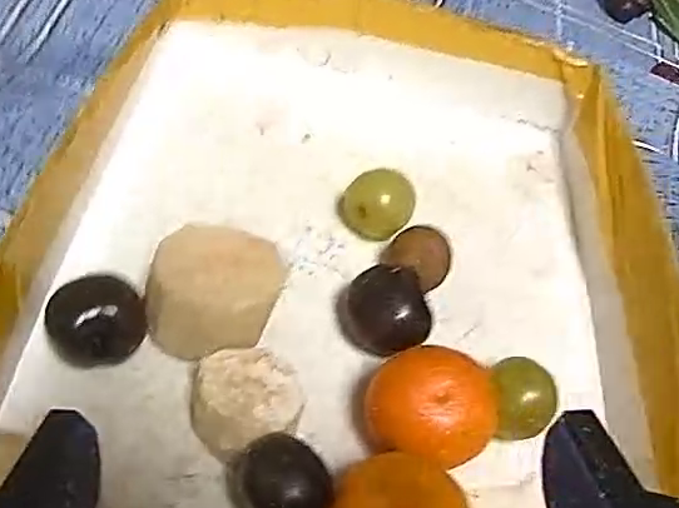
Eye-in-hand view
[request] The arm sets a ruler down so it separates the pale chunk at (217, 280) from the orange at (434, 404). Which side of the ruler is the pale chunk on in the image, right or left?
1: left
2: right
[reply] 1
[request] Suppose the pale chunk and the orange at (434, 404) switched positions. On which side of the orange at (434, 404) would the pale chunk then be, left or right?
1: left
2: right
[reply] 2
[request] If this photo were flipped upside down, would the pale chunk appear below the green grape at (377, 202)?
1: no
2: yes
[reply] 1
